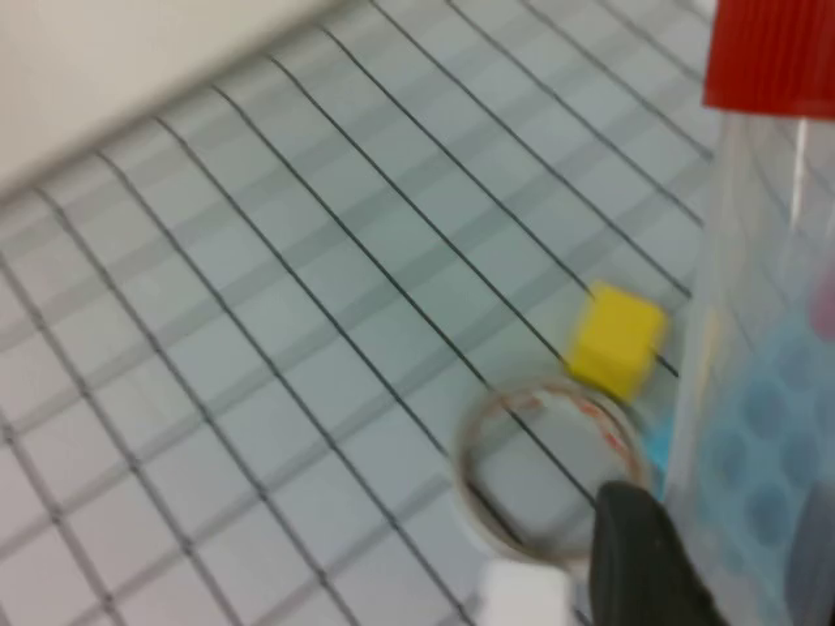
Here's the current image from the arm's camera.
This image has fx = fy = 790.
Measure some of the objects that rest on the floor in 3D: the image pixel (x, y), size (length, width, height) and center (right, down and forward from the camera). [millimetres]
yellow cube: [620, 334], [44, 39, 30], [97, 17, 394] mm

